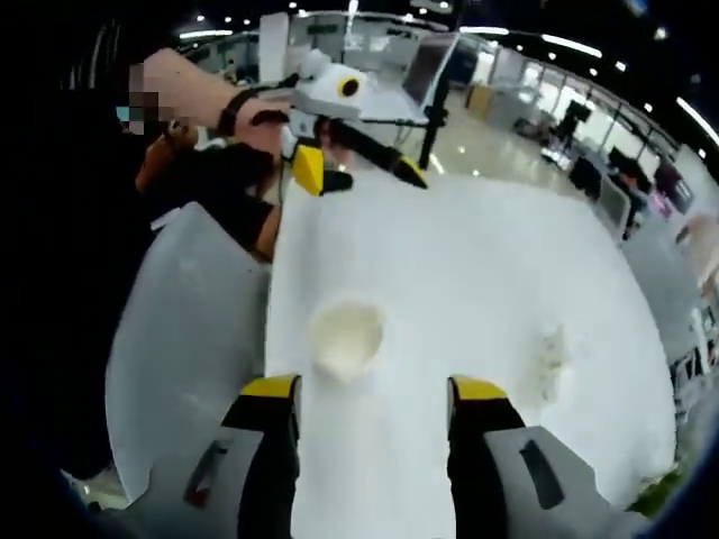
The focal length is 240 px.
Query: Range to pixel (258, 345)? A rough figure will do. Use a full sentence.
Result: From the viewpoint of this photo, pixel (258, 345) is 0.33 m away.
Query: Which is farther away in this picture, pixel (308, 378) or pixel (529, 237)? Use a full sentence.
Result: Of pixel (308, 378) and pixel (529, 237), the one sitting further away is pixel (529, 237).
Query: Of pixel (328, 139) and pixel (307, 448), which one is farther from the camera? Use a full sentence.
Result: Given pixel (307, 448) and pixel (328, 139), the farther one from the lens is pixel (328, 139).
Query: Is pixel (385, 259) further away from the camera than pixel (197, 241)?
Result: yes
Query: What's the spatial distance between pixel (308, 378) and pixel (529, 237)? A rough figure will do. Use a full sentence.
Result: Taking depth into account, pixel (308, 378) and pixel (529, 237) are 0.56 m apart.
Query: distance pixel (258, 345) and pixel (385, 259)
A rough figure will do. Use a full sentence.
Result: distance from pixel (258, 345) to pixel (385, 259) is roughly 0.25 m
